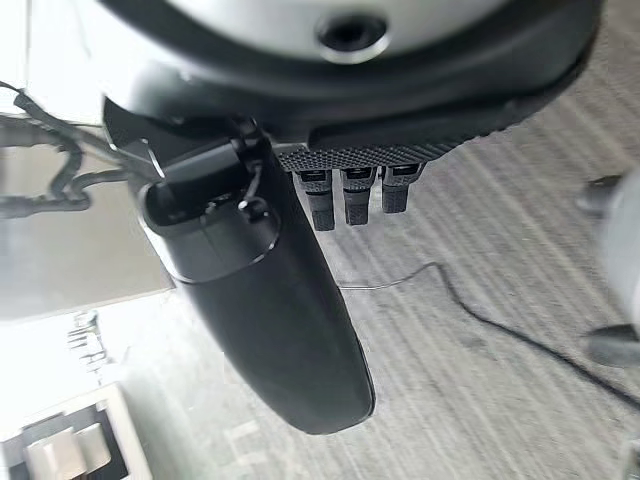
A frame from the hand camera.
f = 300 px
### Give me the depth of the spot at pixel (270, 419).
106.3 cm

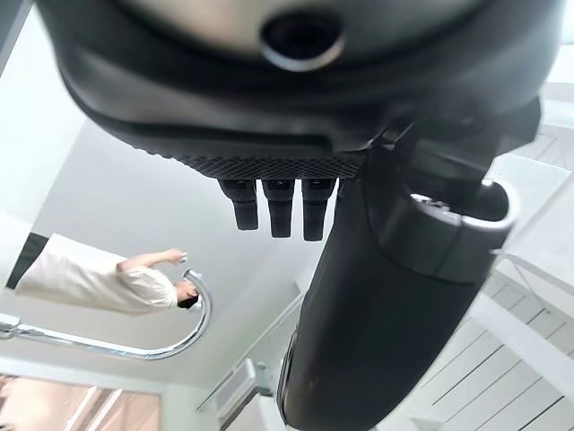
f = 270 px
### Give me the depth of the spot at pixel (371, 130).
5.2 cm

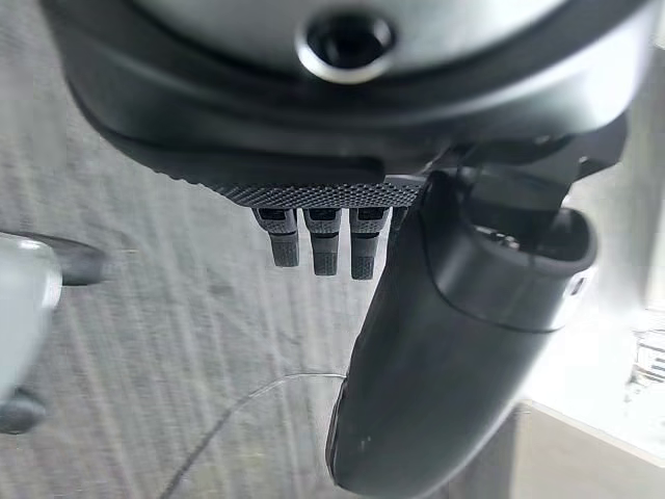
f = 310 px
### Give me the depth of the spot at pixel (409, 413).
6.9 cm

